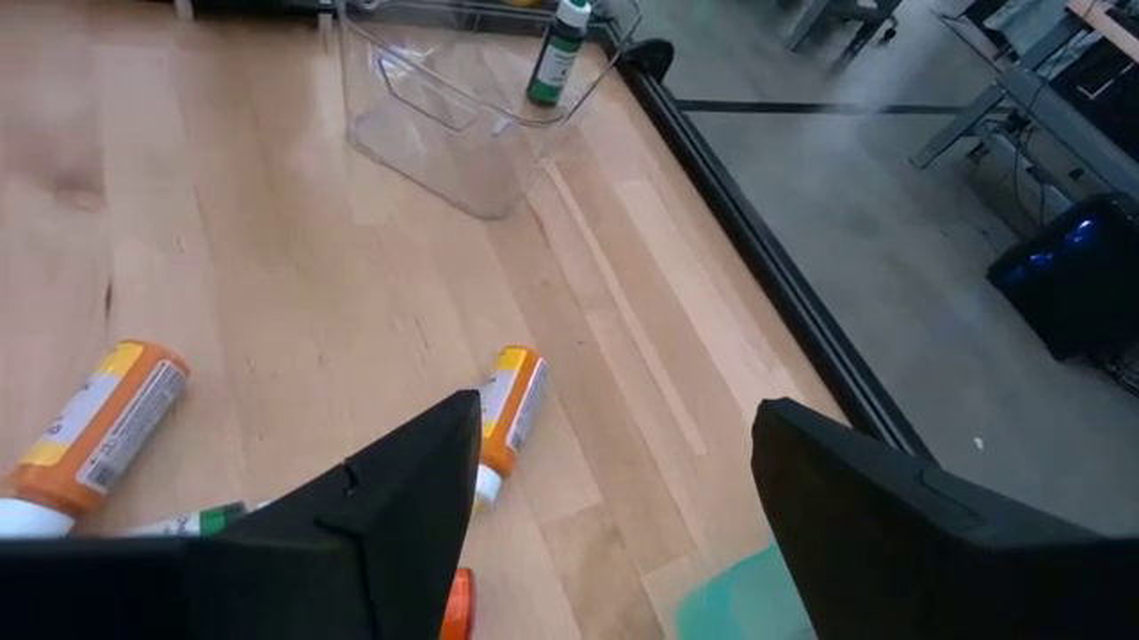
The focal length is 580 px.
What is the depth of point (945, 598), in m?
0.06
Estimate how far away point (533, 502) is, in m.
0.35
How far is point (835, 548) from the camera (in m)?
0.08
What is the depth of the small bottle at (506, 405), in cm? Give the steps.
True size ≈ 9.9 cm
Opposite edges: (475, 507), (524, 347)
Size in the image = √((524 - 475)² + (507 - 347)²) = 167 px
Distance from the camera = focal length × true size / size in the image = 580 × 9.9 / 167 = 34.4 cm
